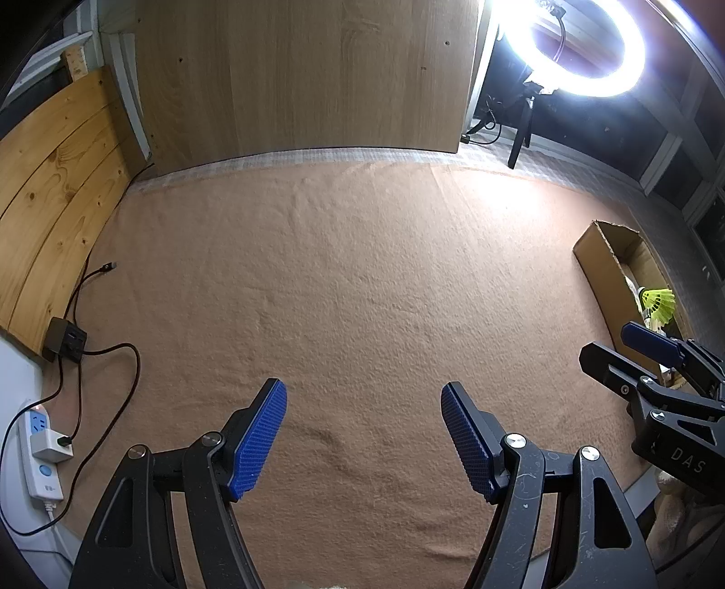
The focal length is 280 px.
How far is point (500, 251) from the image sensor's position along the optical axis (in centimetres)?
30.7

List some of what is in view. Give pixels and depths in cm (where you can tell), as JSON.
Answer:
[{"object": "lit ring light", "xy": [584, 49]}, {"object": "wood panel", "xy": [299, 73], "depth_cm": 29.2}, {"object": "tan blanket", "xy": [362, 280], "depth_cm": 27.1}]

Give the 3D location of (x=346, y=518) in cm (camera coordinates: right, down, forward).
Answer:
(-1.4, 15.6, 16.7)

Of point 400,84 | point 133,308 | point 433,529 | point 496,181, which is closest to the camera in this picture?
point 433,529

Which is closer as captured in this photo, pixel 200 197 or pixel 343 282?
pixel 343 282

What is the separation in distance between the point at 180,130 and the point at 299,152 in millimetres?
217

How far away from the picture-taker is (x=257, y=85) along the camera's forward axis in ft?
0.97

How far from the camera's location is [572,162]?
0.53m

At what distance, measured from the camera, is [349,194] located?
336 millimetres

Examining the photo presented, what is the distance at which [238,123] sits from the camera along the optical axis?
1.101 feet

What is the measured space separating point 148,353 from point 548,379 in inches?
15.74

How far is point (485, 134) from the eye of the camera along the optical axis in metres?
0.49

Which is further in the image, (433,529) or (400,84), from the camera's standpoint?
(400,84)

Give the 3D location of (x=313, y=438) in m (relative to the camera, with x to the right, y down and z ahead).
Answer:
(-0.039, 0.099, 0.197)

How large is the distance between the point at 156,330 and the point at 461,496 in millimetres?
321

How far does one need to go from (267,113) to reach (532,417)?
52.0cm

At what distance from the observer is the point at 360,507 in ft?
0.56

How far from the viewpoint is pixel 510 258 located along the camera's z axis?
30.4cm
